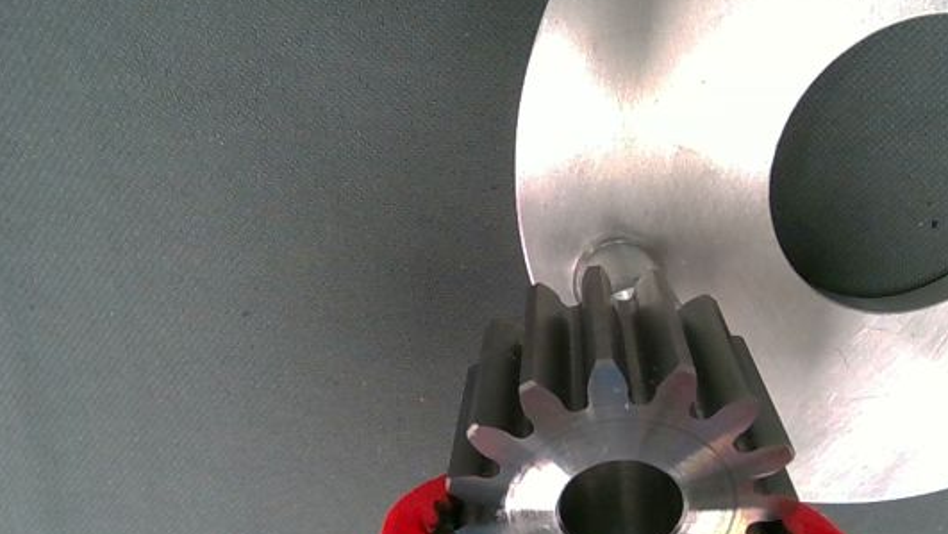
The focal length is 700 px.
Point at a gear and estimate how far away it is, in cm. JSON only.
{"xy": [622, 447], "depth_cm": 8.2}
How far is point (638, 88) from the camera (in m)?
0.11
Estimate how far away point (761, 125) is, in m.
0.11
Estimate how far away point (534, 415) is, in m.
0.08
